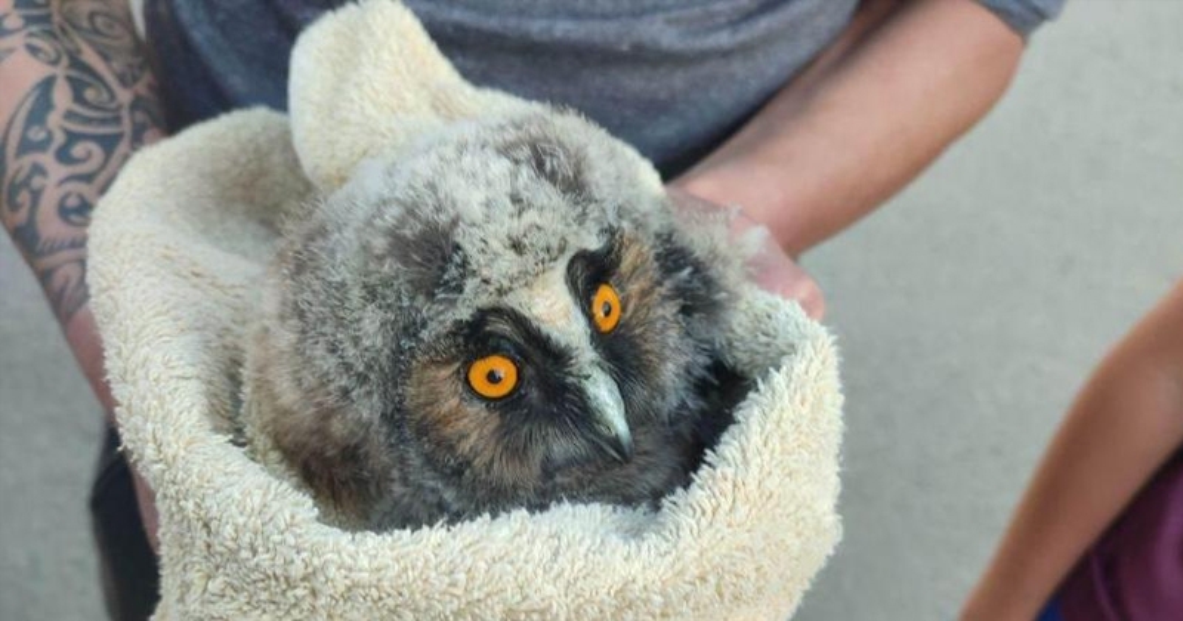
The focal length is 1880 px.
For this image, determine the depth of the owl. Around 0.527 m
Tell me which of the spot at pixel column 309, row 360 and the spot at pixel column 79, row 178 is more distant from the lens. The spot at pixel column 79, row 178
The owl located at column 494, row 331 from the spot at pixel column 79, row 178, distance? Around 0.246 m
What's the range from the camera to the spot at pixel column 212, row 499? Around 0.503 m
